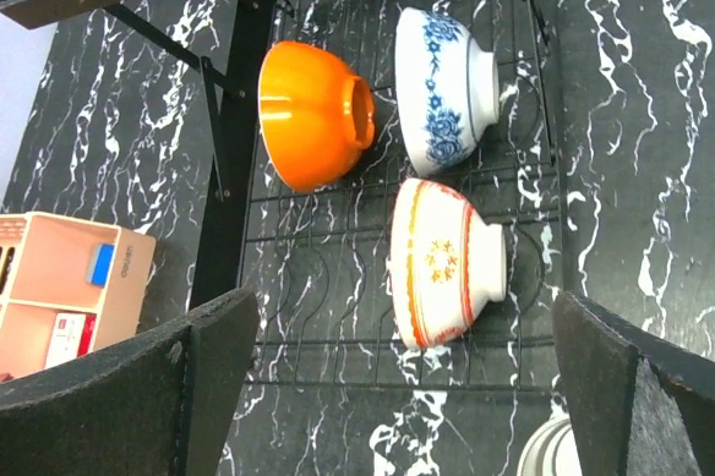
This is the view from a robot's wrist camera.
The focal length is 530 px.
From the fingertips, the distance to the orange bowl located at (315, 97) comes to 0.266m.
